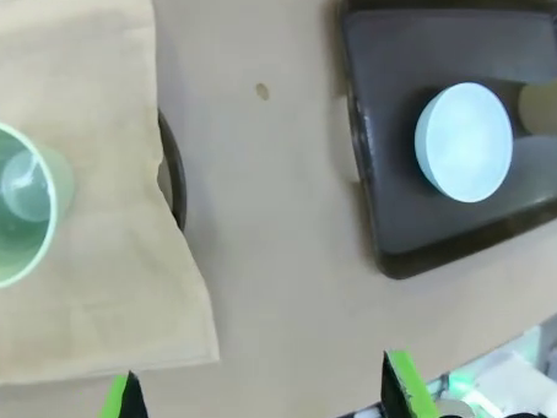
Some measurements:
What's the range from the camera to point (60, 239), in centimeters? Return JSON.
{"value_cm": 34.3}
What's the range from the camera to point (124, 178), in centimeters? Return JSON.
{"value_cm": 35.6}
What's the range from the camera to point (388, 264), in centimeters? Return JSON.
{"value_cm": 44.5}
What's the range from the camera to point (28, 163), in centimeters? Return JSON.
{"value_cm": 31.1}
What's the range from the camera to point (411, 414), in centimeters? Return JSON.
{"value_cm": 10.5}
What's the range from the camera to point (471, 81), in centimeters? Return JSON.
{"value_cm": 44.6}
